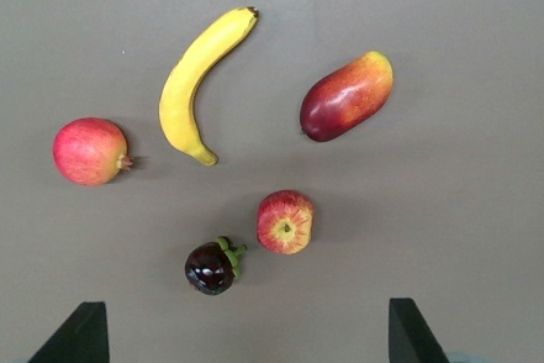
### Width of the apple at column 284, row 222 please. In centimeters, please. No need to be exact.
6 cm

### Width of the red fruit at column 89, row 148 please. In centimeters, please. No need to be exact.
8 cm

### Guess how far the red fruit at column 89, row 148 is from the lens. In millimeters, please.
516 mm

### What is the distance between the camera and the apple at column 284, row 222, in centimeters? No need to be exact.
53 cm

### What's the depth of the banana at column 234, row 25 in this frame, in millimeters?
521 mm

